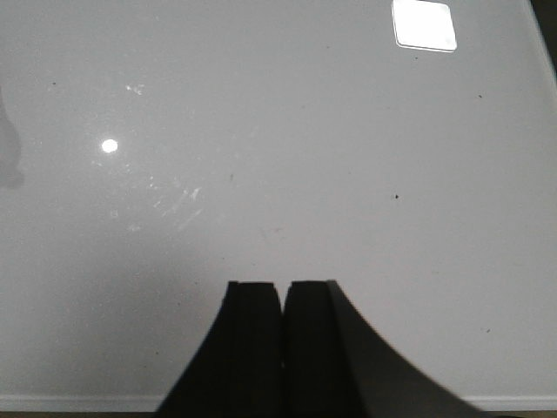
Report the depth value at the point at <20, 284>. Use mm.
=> 317 mm
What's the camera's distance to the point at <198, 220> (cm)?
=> 35.6 cm
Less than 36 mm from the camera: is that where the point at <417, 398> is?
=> No
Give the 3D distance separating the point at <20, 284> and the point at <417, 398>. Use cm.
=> 32.6 cm
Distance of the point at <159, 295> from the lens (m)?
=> 0.327 m
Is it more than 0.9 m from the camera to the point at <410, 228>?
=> No
